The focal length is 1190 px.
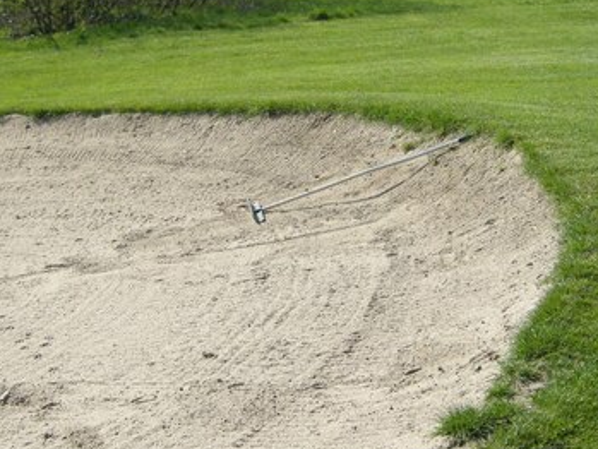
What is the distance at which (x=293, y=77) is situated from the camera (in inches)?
723

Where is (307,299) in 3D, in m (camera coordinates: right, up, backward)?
(0.07, -0.62, -9.98)

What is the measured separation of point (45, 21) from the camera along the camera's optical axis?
28.0 meters

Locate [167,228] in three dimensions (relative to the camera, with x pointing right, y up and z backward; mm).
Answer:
(-1408, -44, -12697)

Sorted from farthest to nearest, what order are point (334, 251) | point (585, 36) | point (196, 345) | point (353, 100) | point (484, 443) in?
point (585, 36) → point (353, 100) → point (334, 251) → point (196, 345) → point (484, 443)

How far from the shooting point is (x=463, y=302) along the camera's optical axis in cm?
918

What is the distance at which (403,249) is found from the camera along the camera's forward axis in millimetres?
10984

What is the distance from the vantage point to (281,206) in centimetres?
1305

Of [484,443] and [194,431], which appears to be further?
[194,431]

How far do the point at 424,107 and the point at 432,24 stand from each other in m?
12.4

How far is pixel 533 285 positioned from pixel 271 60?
13108mm

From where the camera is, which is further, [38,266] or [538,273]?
[38,266]

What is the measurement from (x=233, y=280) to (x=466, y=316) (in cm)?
259

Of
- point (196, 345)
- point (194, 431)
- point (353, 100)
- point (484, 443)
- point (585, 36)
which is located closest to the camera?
point (484, 443)

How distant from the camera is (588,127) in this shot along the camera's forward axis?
12430mm

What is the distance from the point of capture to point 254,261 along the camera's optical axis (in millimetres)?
11190

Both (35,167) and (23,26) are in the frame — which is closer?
(35,167)

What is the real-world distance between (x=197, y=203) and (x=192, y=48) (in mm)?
10720

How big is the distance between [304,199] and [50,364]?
15.4 ft

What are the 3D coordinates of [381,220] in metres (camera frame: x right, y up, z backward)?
(0.83, 0.04, -12.00)

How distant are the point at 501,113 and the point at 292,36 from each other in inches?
486

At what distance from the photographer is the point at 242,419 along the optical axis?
7.72 m

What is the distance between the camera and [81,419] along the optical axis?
8035 millimetres
